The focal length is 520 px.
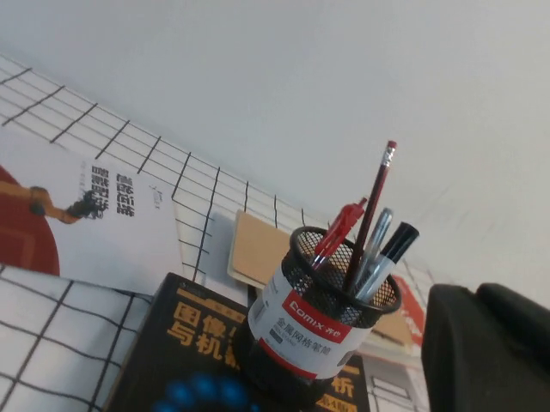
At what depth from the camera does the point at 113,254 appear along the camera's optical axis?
47.6cm

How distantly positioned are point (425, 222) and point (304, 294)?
1.717 ft

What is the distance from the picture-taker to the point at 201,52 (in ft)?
2.389

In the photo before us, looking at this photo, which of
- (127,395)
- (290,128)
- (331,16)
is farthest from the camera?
(290,128)

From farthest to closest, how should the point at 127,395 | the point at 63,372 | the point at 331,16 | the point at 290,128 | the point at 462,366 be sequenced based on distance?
1. the point at 290,128
2. the point at 331,16
3. the point at 63,372
4. the point at 127,395
5. the point at 462,366

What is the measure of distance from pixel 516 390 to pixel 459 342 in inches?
0.83

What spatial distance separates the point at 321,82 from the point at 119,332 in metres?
0.469

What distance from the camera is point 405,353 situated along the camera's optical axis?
0.540 meters

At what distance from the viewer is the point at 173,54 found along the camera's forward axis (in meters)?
0.732

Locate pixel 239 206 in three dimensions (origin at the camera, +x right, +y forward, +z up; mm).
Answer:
(-50, 710, 7)

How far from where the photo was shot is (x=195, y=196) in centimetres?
66.7

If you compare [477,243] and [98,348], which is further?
[477,243]

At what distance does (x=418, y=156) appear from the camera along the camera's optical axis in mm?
773

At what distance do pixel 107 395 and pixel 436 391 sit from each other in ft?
0.950

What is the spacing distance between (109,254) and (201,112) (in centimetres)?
34.6

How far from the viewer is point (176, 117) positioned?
0.769 m

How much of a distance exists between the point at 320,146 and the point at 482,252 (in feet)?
1.038

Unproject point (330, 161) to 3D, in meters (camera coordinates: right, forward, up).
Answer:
(0.082, 0.784, 0.075)

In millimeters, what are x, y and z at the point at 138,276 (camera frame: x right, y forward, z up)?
(-123, 468, -59)

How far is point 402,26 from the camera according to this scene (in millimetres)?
698

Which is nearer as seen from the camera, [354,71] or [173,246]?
[173,246]

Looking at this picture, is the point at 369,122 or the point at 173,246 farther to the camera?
the point at 369,122

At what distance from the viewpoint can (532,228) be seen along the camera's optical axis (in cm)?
81.5
